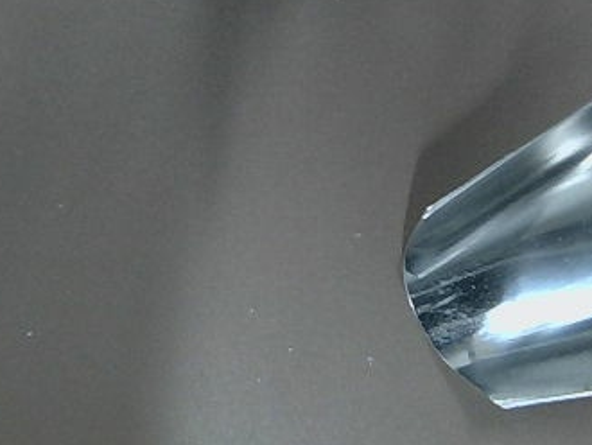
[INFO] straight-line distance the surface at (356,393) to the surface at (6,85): 0.154m
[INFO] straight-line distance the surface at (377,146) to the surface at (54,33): 0.111m
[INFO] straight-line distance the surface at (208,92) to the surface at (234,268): 0.058m
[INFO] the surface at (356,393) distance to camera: 0.282m
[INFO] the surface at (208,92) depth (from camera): 0.272m
